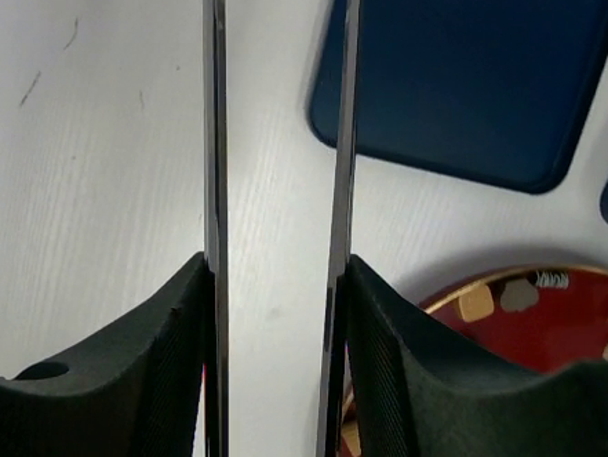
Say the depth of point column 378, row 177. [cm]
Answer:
36.2 centimetres
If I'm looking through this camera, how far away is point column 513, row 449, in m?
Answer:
0.047 metres
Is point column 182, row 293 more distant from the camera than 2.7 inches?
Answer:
yes
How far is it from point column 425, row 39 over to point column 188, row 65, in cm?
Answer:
15.2 centimetres
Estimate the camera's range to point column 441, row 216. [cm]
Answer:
37.7 centimetres
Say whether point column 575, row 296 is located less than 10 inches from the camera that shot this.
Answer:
no
